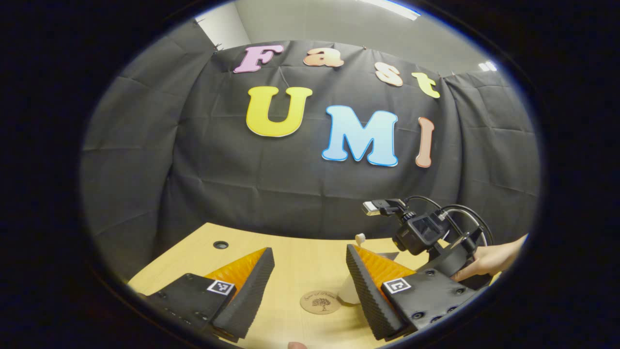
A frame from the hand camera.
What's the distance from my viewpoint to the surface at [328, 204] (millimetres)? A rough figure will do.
697
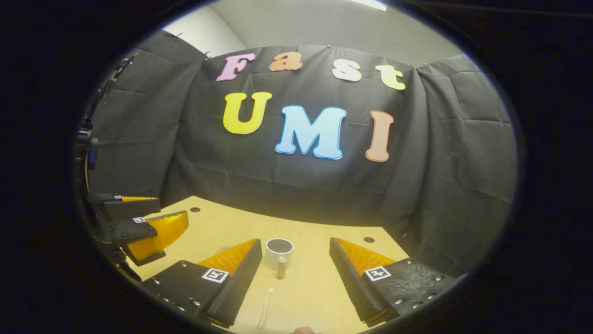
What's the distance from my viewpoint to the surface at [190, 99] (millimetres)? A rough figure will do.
815
